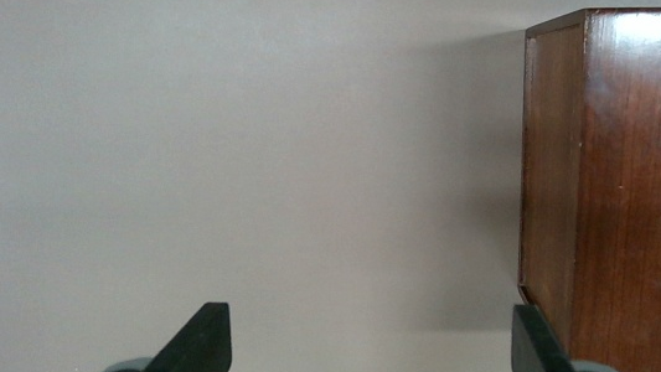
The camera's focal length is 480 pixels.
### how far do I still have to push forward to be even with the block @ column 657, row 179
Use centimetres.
25.0 cm

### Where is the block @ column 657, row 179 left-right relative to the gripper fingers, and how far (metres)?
0.232 m right

